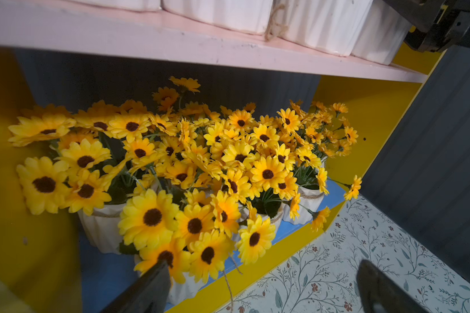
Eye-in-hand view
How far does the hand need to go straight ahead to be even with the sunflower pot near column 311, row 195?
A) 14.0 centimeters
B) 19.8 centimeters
B
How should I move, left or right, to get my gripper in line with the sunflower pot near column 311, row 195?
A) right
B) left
A
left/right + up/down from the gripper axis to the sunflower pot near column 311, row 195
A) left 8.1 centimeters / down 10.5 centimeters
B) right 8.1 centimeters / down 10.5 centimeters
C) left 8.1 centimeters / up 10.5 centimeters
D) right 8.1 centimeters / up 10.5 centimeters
B
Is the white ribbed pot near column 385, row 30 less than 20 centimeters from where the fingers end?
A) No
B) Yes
A
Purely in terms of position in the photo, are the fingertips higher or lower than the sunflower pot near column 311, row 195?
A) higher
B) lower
B
